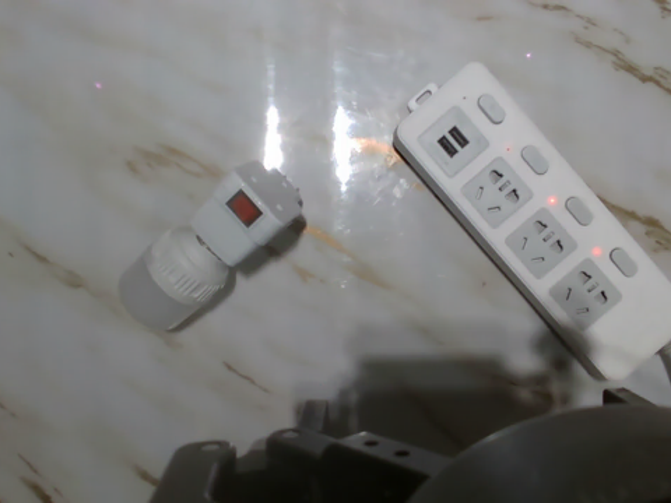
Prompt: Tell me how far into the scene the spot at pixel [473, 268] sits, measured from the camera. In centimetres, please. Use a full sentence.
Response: By my estimate, the spot at pixel [473, 268] is 42.4cm from the camera.

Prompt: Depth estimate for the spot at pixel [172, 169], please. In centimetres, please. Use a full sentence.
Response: The spot at pixel [172, 169] appears at a camera distance of 42.9cm.

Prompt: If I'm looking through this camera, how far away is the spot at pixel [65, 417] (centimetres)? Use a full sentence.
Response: The depth of the spot at pixel [65, 417] is 43.6cm.

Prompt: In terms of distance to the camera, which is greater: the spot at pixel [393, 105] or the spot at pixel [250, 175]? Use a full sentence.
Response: As for the spot at pixel [393, 105] and the spot at pixel [250, 175], the farther away is the spot at pixel [393, 105].

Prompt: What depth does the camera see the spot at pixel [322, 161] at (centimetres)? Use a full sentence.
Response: The distance from the camera to the spot at pixel [322, 161] comes out to 42.6cm.

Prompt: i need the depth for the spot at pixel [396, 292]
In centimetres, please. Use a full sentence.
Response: The camera is separated from the spot at pixel [396, 292] by 42.7cm.

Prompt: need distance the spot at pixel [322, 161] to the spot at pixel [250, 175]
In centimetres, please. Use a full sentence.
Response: distance from the spot at pixel [322, 161] to the spot at pixel [250, 175] is roughly 7.5cm

